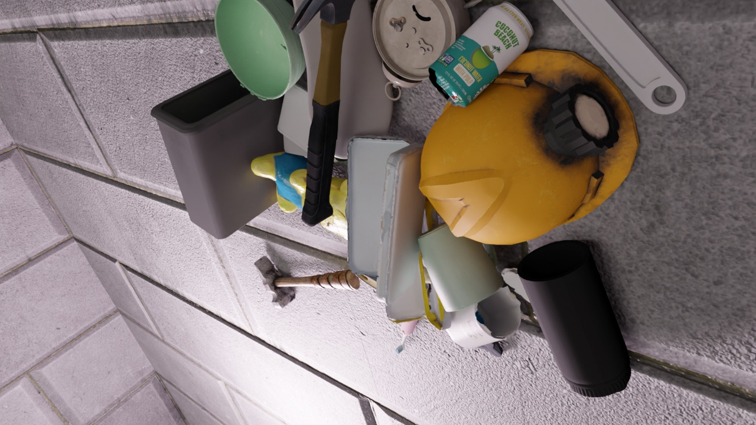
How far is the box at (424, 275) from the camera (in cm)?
79.3
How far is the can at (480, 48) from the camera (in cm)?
54.0
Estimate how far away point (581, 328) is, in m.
0.621
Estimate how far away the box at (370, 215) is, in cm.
72.0
